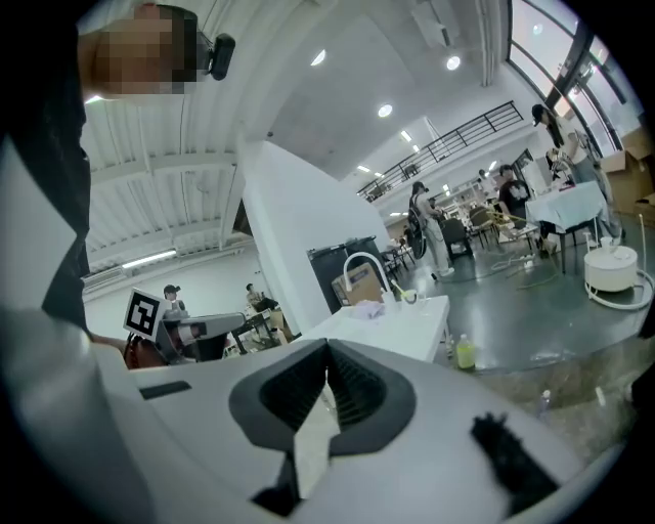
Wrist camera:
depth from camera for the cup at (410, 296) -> The depth is 62.8 centimetres.
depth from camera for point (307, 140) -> The depth is 504.0 centimetres.
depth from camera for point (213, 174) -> The depth is 167.8 centimetres.
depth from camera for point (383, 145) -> The depth is 567.3 centimetres.
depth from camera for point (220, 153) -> The depth is 141.6 centimetres.
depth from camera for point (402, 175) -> The depth is 568.4 centimetres.
